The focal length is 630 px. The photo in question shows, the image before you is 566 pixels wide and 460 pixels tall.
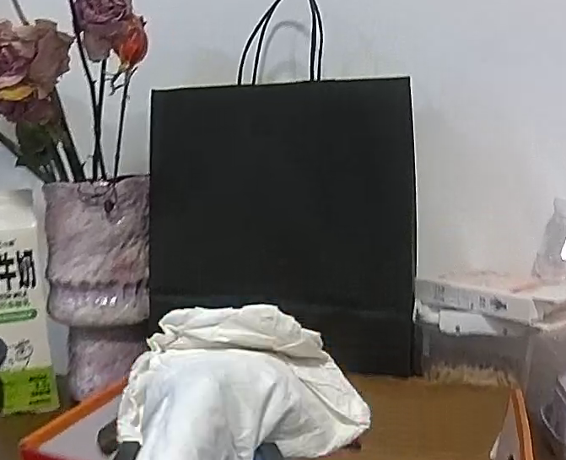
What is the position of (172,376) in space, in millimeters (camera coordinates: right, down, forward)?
(-25, 34, 141)

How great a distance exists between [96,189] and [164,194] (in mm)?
66

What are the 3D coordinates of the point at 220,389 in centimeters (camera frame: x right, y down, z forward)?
(-1.4, 3.6, 13.7)

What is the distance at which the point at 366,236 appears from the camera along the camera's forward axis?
53.4cm

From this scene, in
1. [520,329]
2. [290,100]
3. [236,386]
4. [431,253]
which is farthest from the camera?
[431,253]

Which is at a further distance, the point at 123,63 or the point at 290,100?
the point at 290,100

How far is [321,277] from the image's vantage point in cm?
54.9

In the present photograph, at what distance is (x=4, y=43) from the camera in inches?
18.97

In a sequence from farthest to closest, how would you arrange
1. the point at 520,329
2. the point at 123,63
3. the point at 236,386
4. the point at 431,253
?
the point at 431,253
the point at 520,329
the point at 123,63
the point at 236,386

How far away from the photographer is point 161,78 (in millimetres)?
686

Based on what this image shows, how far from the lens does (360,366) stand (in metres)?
0.542

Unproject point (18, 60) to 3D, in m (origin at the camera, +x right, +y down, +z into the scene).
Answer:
(-0.220, -0.151, 0.490)

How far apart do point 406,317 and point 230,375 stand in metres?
0.405

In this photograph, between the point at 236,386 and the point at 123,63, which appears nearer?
the point at 236,386

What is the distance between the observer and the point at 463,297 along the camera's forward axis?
527 millimetres

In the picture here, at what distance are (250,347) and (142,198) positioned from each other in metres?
0.466

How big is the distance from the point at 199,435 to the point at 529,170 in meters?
0.558

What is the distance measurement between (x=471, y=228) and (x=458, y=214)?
19 millimetres

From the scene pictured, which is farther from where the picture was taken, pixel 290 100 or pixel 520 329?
pixel 290 100

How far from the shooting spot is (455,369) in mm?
542

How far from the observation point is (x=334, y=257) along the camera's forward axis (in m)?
0.545

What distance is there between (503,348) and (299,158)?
24.3cm

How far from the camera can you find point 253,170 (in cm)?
56.1
